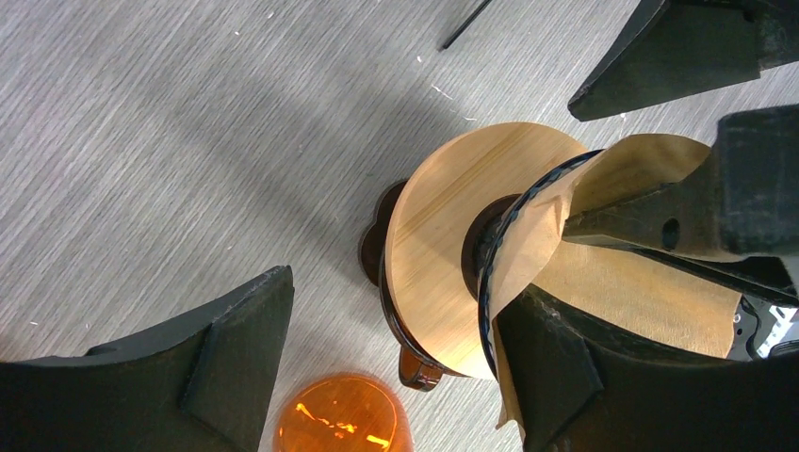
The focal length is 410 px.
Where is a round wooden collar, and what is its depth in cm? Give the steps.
Location: (492, 162)
Opposite edges: (421, 346), (513, 123)
Size in pixels = sqrt((513 - 421)^2 + (346 - 123)^2) = 241 px
True size: about 10.6 cm
Distance = focal length * true size / size in pixels = 410 * 10.6 / 241 = 18.0 cm
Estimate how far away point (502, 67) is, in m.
0.273
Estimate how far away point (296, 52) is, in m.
0.237
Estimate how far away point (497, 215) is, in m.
0.179
